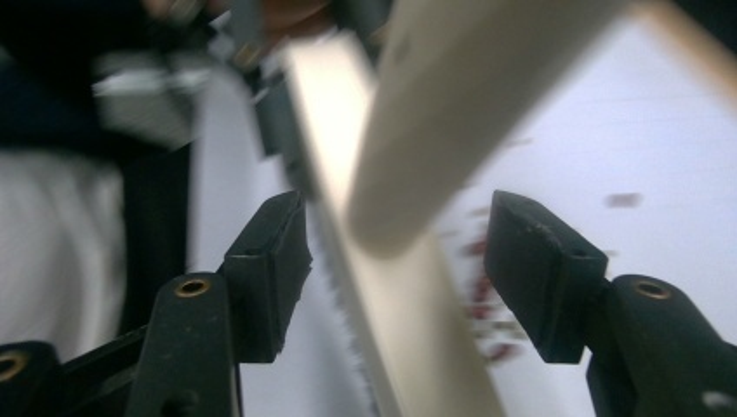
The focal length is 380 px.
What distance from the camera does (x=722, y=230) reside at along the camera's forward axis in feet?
0.97

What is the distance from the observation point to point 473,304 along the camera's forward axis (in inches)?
9.09

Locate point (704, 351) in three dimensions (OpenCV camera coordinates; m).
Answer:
(0.049, 0.021, 0.055)

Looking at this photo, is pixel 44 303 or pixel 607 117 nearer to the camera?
pixel 44 303

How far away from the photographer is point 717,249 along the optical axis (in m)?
0.28

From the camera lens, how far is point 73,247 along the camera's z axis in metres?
0.25

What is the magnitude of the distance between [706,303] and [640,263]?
0.149 ft

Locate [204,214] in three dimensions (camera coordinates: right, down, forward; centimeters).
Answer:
(-10.6, 0.4, 24.3)

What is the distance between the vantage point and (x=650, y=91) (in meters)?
0.40

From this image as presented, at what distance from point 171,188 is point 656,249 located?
1.242 feet

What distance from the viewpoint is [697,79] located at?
1.404 ft

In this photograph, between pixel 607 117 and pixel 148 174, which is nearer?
pixel 148 174

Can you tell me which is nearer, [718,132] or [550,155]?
[550,155]

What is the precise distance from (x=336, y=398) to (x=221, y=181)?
15.9cm

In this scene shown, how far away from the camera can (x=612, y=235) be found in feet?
0.91

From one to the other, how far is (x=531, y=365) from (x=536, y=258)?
166mm

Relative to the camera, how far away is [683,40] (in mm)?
480

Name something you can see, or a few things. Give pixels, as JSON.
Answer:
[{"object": "bristles", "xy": [348, 287]}, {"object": "handle", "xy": [470, 105]}]
